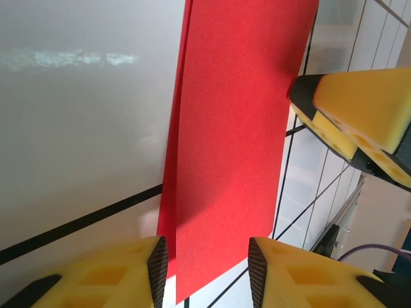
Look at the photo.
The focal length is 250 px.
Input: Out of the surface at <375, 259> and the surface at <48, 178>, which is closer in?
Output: the surface at <48, 178>
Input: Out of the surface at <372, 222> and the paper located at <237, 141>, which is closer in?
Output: the paper located at <237, 141>
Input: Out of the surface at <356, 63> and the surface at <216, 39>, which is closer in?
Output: the surface at <216, 39>
